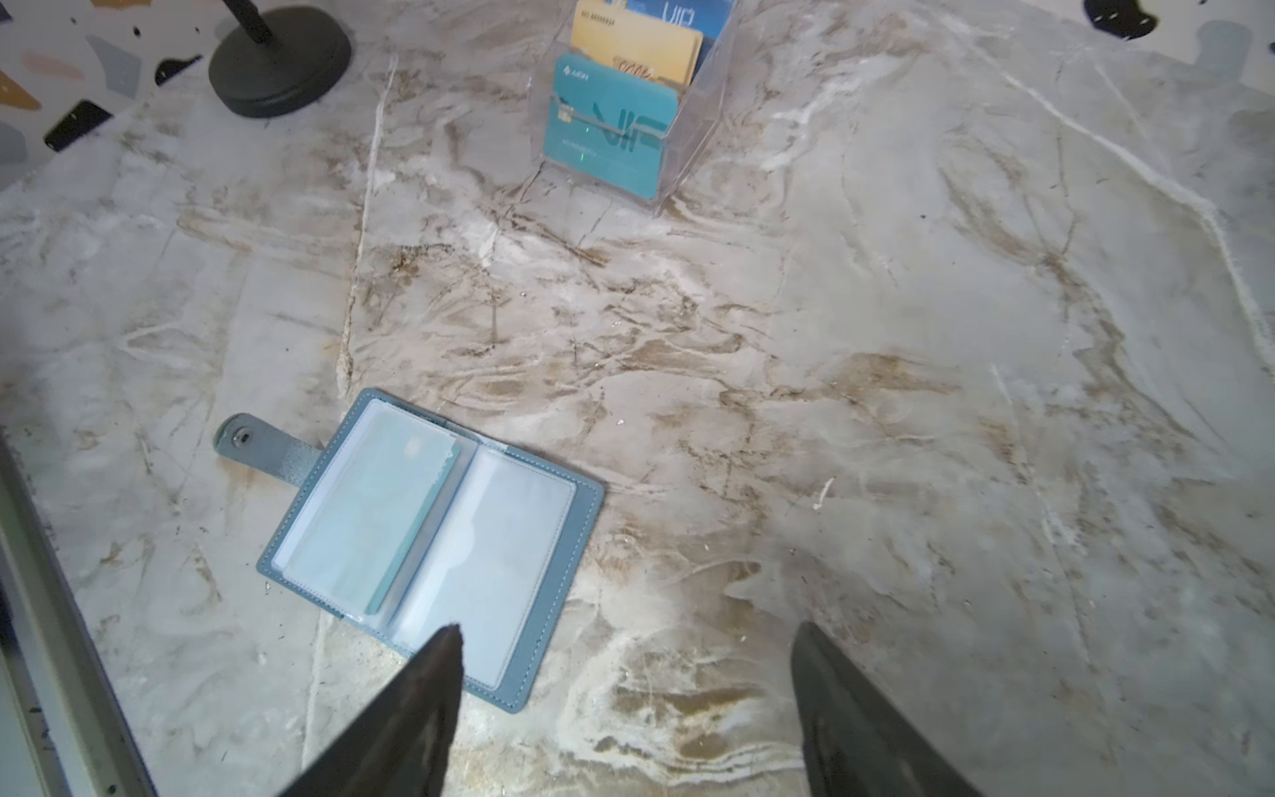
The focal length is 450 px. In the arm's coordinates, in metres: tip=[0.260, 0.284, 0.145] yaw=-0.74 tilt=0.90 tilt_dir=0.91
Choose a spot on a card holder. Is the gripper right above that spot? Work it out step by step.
Card holder: pixel (435, 529)
Spot straight below the gripper: (651, 628)
Error right in the image ~ -0.106 m
Error up in the image ~ 0.042 m
Image right, in the arm's axes = (cos(yaw), sin(yaw)) = (cos(-0.74), sin(-0.74)) = (0.738, -0.674)
Image up, in the arm's axes = (-sin(yaw), cos(yaw)) = (0.674, 0.738)
Move = error right * image right + error up * image up = -0.106 * (0.738, -0.674) + 0.042 * (0.674, 0.738) = (-0.050, 0.102) m
Target = tip + move = (0.260, 0.284) + (-0.050, 0.102) = (0.210, 0.386) m
Distance to move = sqrt((-0.050)**2 + 0.102**2) = 0.114 m
Lined up (within 0.02 m)? 0.114 >= 0.02, so no
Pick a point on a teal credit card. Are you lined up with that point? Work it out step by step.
Teal credit card: pixel (613, 151)
Spot straight below the gripper: (651, 628)
Error right in the image ~ -0.016 m
Error up in the image ~ 0.260 m
Image right, in the arm's axes = (cos(yaw), sin(yaw)) = (cos(-0.74), sin(-0.74)) = (0.738, -0.674)
Image up, in the arm's axes = (-sin(yaw), cos(yaw)) = (0.674, 0.738)
Move = error right * image right + error up * image up = -0.016 * (0.738, -0.674) + 0.260 * (0.674, 0.738) = (0.163, 0.203) m
Target = tip + move = (0.260, 0.284) + (0.163, 0.203) = (0.423, 0.487) m
Distance to move = sqrt(0.163**2 + 0.203**2) = 0.260 m
Lined up (within 0.02 m)? 0.260 >= 0.02, so no
